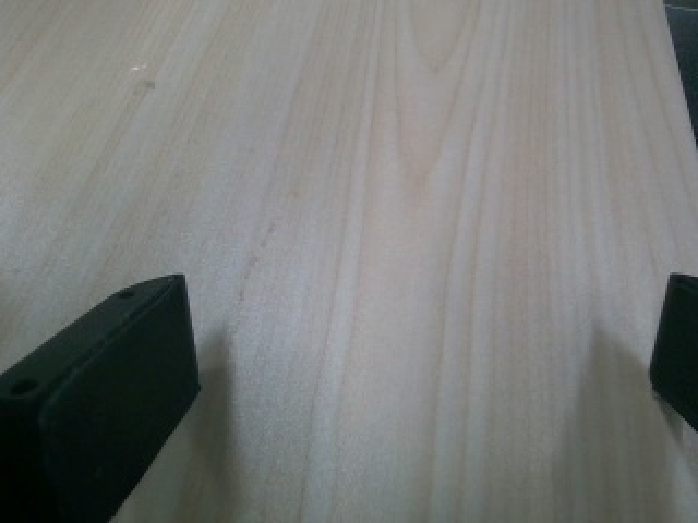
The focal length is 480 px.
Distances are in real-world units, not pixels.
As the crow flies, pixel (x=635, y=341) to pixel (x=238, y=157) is 10.3 cm.
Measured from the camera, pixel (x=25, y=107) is 13.4 cm away.
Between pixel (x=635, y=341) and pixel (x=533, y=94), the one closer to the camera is pixel (x=635, y=341).
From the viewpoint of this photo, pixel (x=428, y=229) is 11.2 cm away.
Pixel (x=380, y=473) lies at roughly 8.8 cm from the camera.
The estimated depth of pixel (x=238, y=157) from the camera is 12.4 cm.
